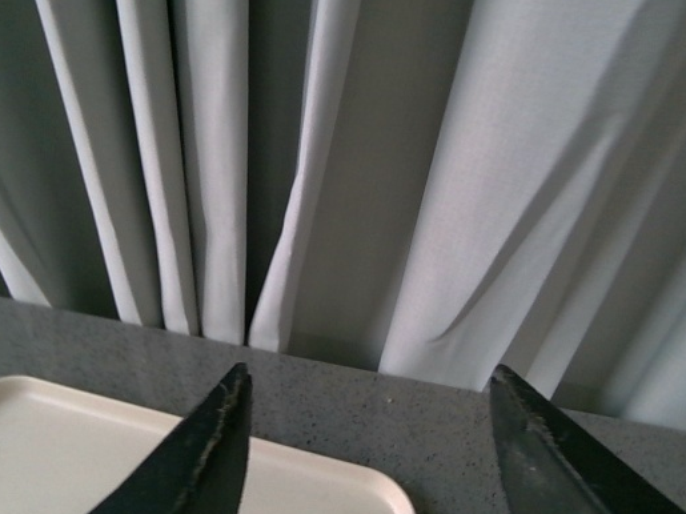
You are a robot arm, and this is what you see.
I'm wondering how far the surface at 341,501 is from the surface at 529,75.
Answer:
Roughly 10.2 inches.
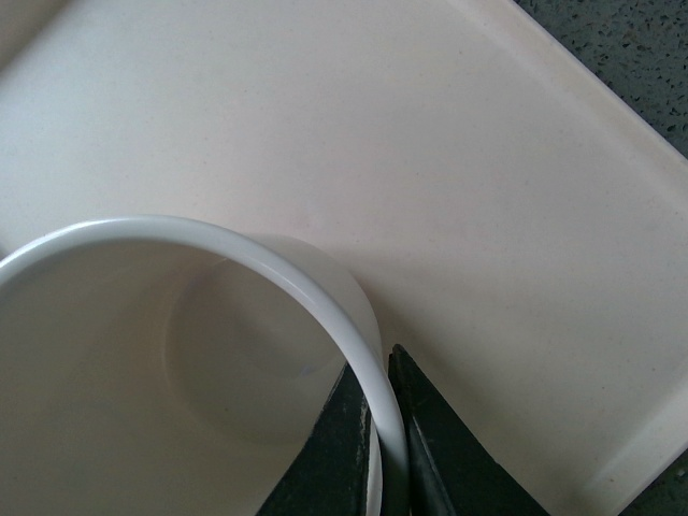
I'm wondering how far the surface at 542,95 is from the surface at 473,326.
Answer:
Roughly 3.7 inches.
